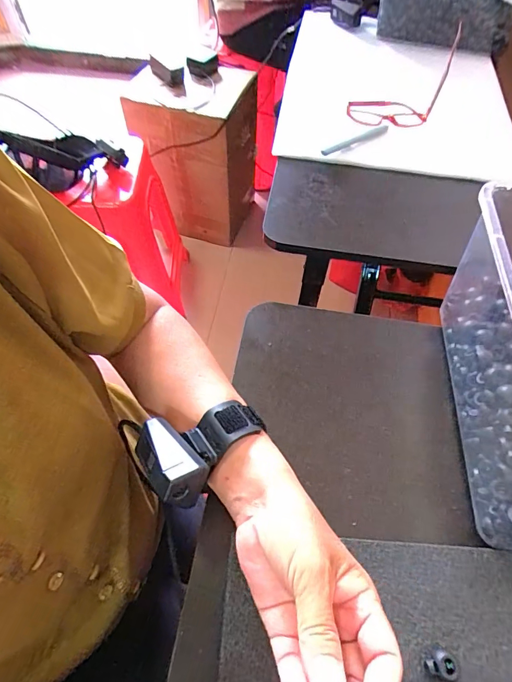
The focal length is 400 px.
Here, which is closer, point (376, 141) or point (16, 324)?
point (16, 324)

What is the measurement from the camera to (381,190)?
57.5cm

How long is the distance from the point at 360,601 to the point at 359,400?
191mm

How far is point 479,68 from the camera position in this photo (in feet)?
2.45

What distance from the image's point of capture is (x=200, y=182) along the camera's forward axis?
1.31 meters

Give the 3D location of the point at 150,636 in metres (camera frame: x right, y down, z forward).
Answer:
(-0.108, 0.302, 0.398)

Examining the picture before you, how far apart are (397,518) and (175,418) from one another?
0.670ft

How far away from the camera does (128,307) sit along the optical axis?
322 millimetres

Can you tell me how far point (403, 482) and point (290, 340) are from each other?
174 millimetres

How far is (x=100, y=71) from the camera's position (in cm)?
186.9

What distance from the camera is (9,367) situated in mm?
237

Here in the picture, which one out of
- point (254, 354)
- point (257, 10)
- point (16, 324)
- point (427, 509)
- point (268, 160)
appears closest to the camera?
point (16, 324)

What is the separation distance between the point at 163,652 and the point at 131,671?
0.03 meters

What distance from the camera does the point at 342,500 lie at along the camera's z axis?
334mm

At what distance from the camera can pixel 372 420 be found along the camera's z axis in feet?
1.25

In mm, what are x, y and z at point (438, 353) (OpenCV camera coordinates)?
(196, 14, 421)

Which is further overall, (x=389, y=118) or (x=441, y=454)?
(x=389, y=118)

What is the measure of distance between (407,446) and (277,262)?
1.20m

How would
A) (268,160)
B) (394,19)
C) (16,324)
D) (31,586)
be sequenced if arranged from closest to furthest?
(16,324) → (31,586) → (394,19) → (268,160)

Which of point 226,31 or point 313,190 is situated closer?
point 313,190

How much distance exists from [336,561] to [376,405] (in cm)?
18.3

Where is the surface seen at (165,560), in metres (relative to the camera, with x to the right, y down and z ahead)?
(-0.100, 0.243, 0.433)

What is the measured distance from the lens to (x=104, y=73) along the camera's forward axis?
1.87 meters
